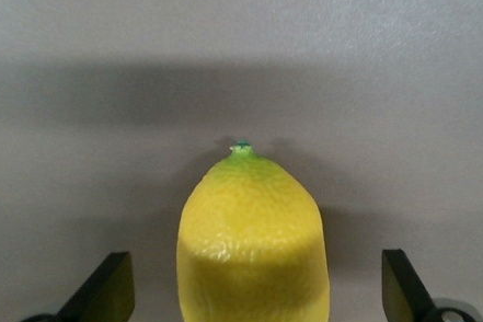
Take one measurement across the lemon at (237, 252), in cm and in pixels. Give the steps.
Real size ≈ 5.5 cm
Endpoints: (177, 252), (324, 252)
Size in pixels = 324 − 177 = 147 px
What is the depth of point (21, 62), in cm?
19.0
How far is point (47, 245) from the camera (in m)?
0.202
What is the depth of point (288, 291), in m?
0.146
